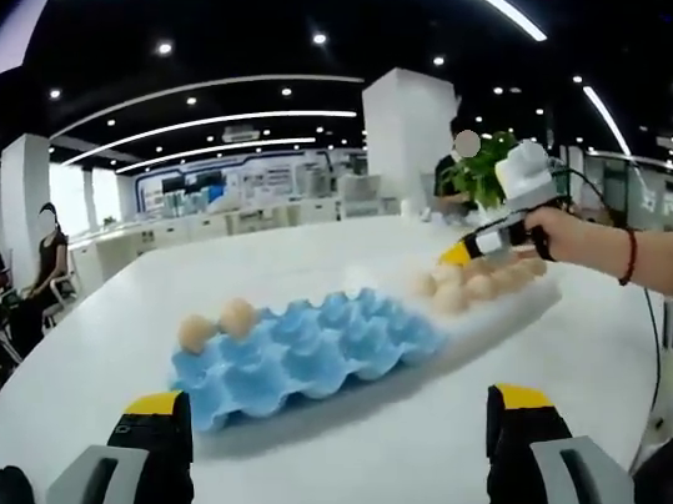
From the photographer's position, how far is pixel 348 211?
300.6 centimetres

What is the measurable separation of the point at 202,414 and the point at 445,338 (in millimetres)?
211

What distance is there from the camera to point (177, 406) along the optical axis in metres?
0.078

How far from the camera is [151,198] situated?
5.392m

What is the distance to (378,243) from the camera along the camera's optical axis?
0.739m

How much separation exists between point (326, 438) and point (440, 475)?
3.27 inches

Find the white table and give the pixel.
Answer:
(361, 488)

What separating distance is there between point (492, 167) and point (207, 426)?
0.855 meters

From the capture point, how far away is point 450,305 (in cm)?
25.5

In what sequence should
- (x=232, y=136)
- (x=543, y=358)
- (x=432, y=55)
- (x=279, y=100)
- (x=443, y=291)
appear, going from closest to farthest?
(x=543, y=358)
(x=443, y=291)
(x=432, y=55)
(x=279, y=100)
(x=232, y=136)

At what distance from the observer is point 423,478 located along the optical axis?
0.109 meters

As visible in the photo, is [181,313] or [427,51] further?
[427,51]

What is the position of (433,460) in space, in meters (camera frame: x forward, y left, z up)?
(0.121, -0.063, -0.132)

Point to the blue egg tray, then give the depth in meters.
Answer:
(299,357), 0.202 meters

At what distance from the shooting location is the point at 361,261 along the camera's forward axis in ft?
1.884

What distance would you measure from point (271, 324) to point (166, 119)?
5.729 metres

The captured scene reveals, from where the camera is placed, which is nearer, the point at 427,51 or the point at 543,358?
the point at 543,358

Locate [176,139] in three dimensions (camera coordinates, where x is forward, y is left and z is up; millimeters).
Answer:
(5164, 3839, 2807)

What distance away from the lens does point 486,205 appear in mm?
725
